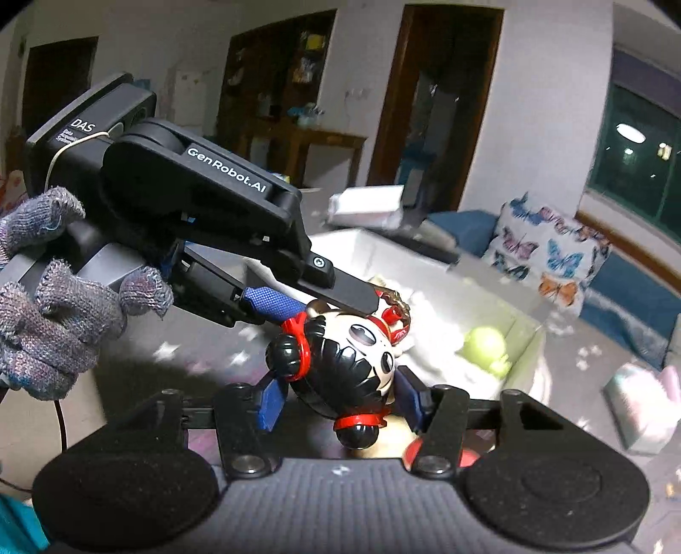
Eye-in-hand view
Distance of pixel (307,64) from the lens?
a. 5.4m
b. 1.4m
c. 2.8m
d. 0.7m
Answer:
c
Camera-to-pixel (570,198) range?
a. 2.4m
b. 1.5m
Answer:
b
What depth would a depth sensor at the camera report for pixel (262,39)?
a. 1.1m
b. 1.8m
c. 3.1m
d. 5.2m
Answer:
c
